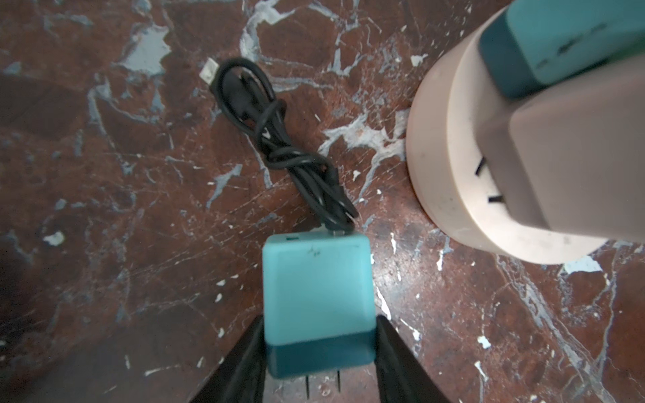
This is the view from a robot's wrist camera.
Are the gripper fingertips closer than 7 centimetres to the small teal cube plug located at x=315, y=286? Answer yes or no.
yes

